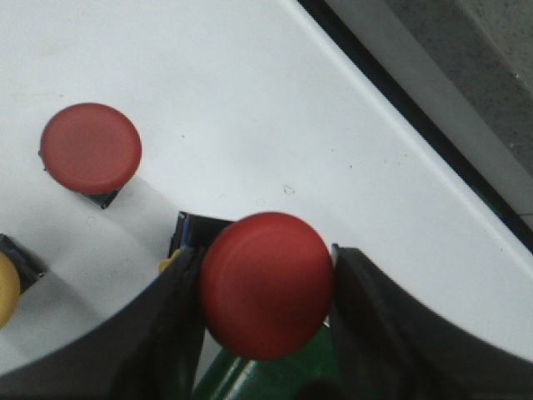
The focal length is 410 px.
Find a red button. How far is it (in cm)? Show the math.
Pixel: (89, 142)
Edges: (90, 103), (90, 193)
Apparent size = 193 − 103 = 90 px
Actual size ≈ 3.7 cm
Distance = focal length × actual size ÷ apparent size = 410 × 3.7 ÷ 90 = 16.9 cm
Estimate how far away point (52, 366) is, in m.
0.065
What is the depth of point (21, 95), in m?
0.226
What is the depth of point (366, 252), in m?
0.303
